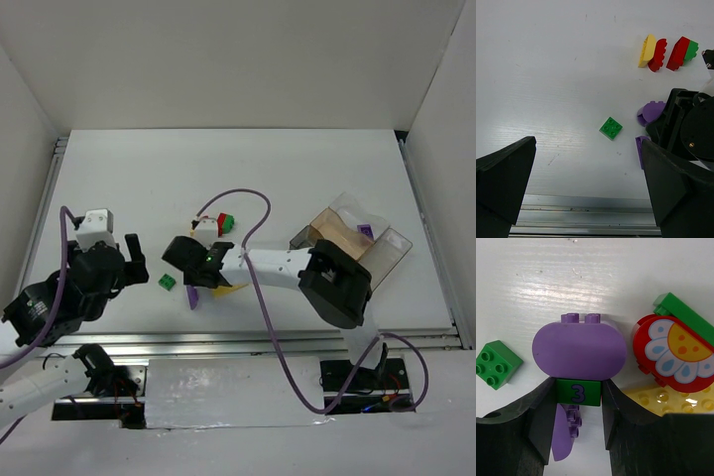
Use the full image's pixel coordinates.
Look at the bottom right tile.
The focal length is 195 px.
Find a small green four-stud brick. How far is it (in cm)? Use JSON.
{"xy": [496, 364], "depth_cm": 16.6}
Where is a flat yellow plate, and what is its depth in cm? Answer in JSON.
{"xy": [701, 399], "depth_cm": 15.8}
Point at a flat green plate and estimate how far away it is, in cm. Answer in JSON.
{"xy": [701, 325], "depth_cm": 12.5}
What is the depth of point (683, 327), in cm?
12.7
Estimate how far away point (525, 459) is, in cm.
7.3
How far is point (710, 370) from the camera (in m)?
0.131
